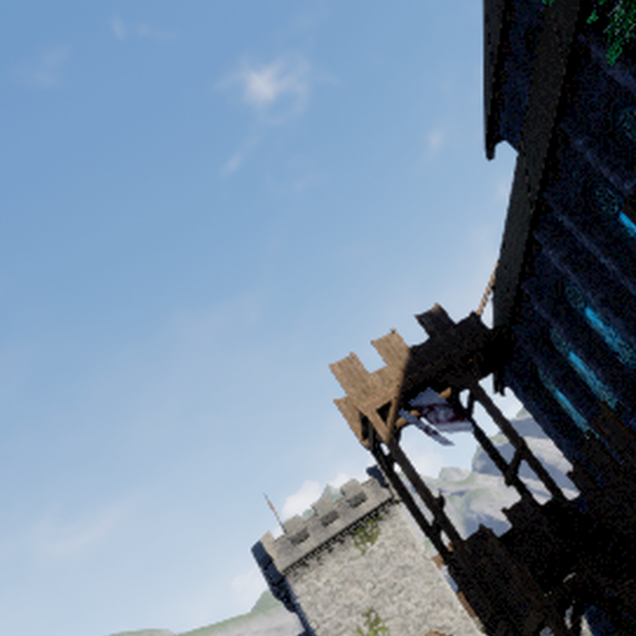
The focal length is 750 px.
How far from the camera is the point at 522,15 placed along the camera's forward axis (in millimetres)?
24269

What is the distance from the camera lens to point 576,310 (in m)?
24.9

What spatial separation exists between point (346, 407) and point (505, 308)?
25.3 feet

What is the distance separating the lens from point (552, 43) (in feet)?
65.1

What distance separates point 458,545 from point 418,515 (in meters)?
3.81

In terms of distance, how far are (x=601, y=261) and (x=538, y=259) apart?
4304 millimetres

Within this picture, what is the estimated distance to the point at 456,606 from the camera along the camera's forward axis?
5658 cm

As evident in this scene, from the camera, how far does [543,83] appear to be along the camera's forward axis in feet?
69.9

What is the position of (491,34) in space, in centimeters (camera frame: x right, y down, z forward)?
(693, -1119, 2767)

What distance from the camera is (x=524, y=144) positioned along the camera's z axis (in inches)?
976

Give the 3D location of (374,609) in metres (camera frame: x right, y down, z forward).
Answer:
(4.79, 20.66, 57.24)

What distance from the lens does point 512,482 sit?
1141 inches

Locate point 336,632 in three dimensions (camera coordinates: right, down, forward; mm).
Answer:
(2093, 21875, 56784)

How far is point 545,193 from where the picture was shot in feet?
73.1

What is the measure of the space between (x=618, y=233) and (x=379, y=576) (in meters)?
43.6

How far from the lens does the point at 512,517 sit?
25.4 metres
